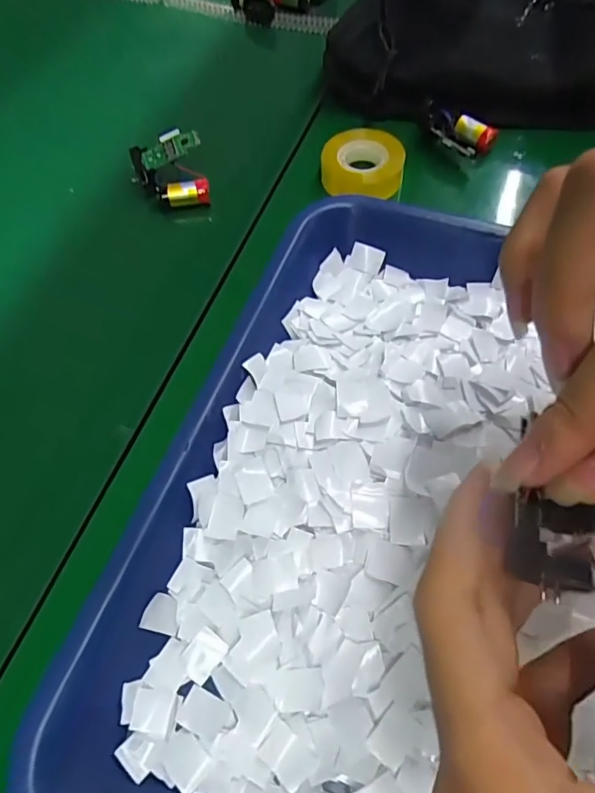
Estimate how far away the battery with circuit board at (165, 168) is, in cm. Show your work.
Opposite edges: (135, 180), (208, 180)
Physical span ≈ 5.2 cm
Span in pixels = 208 − 135 = 73 px
Focal length ≈ 490 px
Distance = focal length × physical span ÷ span in pixels = 490 × 5.2 ÷ 73 = 34.9 cm
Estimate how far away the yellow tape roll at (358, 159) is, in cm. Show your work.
Opposite edges: (320, 164), (404, 164)
Physical span ≈ 6.0 cm
Span in pixels = 404 − 320 = 84 px
Distance = focal length × physical span ÷ span in pixels = 490 × 6.0 ÷ 84 = 35.0 cm
